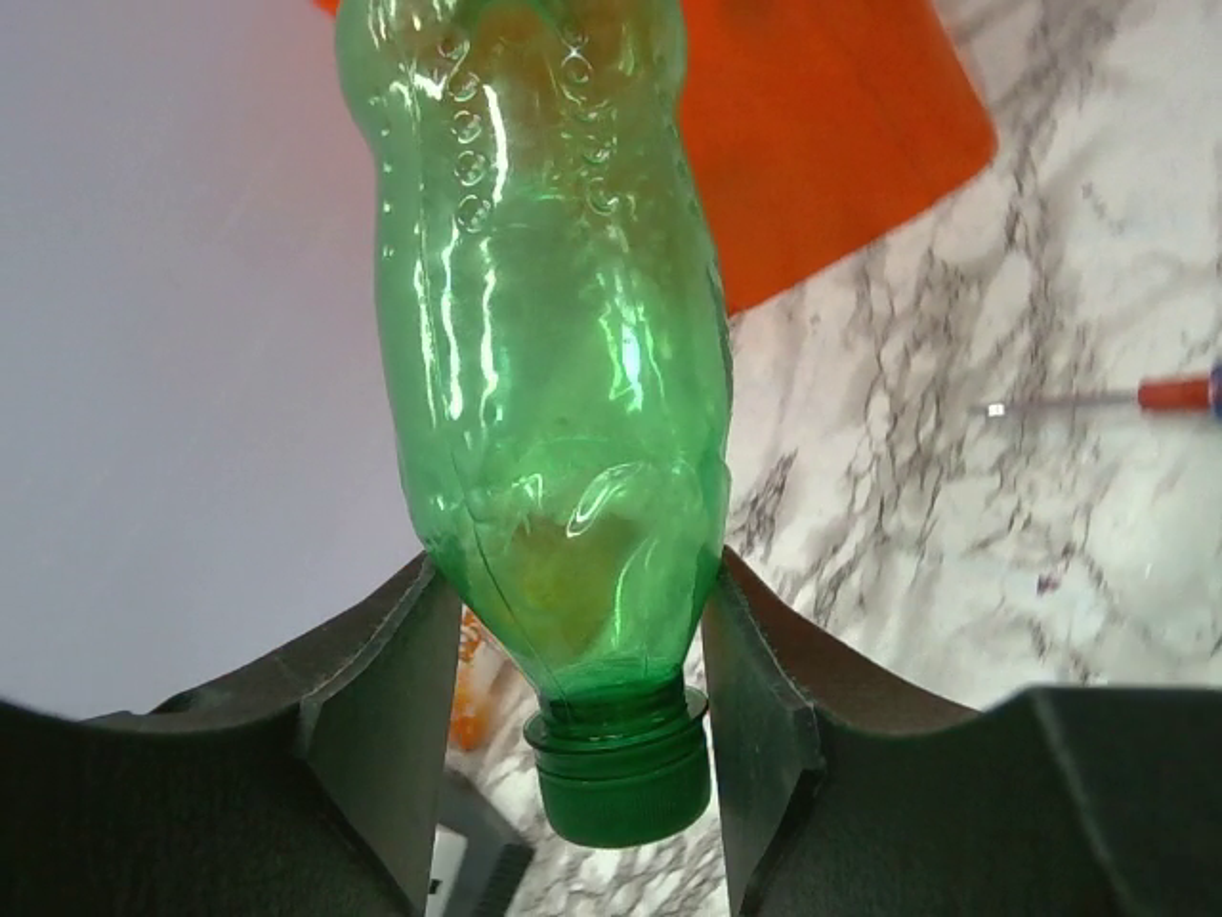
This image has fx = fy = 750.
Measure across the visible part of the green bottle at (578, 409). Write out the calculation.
Actual size ≈ 5.2 cm
Edge pixels: (398, 436), (731, 388)
Size in the image = sqrt((731 - 398)^2 + (436 - 388)^2) = 336 px
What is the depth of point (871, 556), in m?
0.383
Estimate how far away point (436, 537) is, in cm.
11.5
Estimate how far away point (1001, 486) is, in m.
0.352
